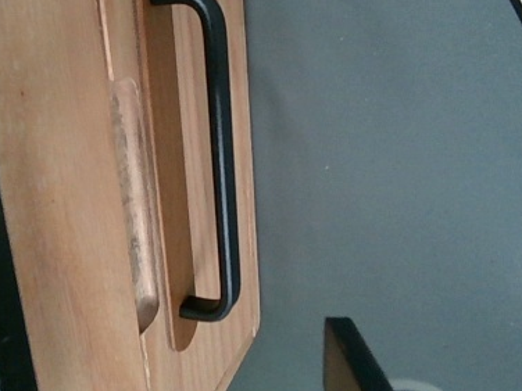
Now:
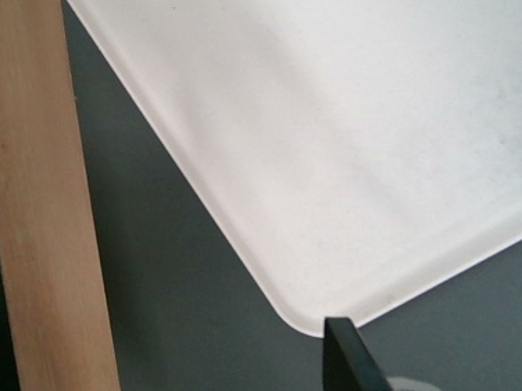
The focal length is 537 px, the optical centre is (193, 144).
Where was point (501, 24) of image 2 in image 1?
out of view
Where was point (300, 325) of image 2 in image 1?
out of view
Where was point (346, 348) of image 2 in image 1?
on the gripper
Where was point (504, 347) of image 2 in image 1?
out of view
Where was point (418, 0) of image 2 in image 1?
out of view
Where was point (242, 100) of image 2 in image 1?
out of view
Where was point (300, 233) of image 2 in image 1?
out of view
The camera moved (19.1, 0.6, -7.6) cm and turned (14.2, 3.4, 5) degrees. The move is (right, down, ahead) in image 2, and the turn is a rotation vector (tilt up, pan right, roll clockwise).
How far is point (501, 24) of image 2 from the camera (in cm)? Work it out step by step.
Match in image 1: out of view, so can't triangulate
Depth: about 30.5 cm
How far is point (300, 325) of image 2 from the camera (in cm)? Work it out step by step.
Match in image 1: out of view, so can't triangulate
Depth: about 36.0 cm
